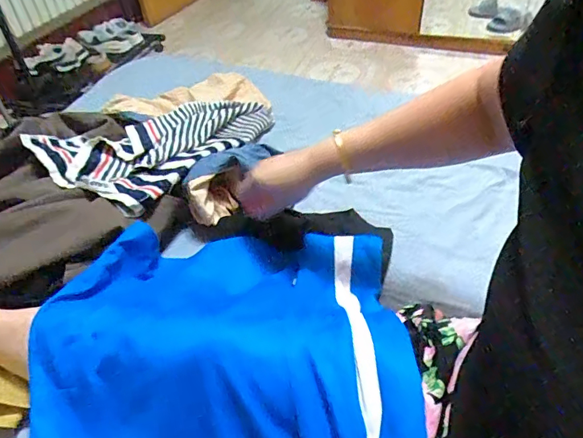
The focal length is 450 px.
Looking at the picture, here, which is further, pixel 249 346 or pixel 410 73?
pixel 410 73

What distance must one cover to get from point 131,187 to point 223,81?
1.410 feet

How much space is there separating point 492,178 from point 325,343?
54.7 cm

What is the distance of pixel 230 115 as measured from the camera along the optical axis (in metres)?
0.900

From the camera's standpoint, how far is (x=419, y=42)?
8.120 ft

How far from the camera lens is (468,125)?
0.509m

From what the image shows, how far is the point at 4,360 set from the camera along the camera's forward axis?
549mm

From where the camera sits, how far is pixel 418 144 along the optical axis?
1.727 feet

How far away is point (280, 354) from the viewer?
0.446 meters

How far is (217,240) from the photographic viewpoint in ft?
2.258

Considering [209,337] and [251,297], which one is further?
[251,297]

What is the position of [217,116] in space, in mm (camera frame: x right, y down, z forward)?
(-144, -200, 878)

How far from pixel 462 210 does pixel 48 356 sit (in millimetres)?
655

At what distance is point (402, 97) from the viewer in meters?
2.133

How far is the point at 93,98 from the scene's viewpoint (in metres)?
1.250

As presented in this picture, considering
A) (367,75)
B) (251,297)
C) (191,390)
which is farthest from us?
(367,75)

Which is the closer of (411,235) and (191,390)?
(191,390)

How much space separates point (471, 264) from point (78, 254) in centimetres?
56.9

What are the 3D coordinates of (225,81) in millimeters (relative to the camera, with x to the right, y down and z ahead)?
(-149, -312, 1020)

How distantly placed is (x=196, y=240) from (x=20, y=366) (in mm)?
287

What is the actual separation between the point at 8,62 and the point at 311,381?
186.5 centimetres

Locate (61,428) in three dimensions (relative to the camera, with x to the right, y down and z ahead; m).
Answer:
(-0.239, 0.217, 0.468)

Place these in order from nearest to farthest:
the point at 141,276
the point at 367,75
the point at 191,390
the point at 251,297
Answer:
1. the point at 191,390
2. the point at 251,297
3. the point at 141,276
4. the point at 367,75
